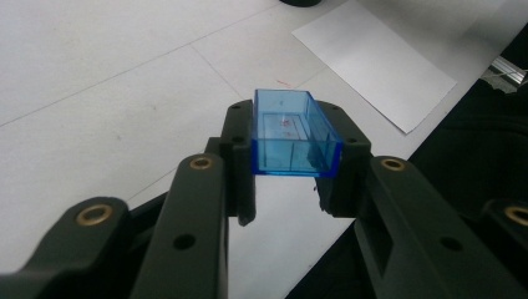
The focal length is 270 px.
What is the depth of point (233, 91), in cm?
22.4
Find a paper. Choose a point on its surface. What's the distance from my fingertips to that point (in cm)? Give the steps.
Where the fingertips would meet: at (276, 137), depth ≈ 10.8 cm
Paper: at (395, 77), depth ≈ 26.7 cm
Forward = object depth − fingertip depth = 26.7 − 10.8 = 15.9 cm
Right of the fingertips ≈ 12.6 cm
Down from the fingertips ≈ -6.7 cm
Total distance = √(forward² + right² + down²) = √(15.9² + 12.6² + (-6.7)²) = 21.4 cm
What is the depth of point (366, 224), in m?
0.083
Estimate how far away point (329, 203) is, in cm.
9.3
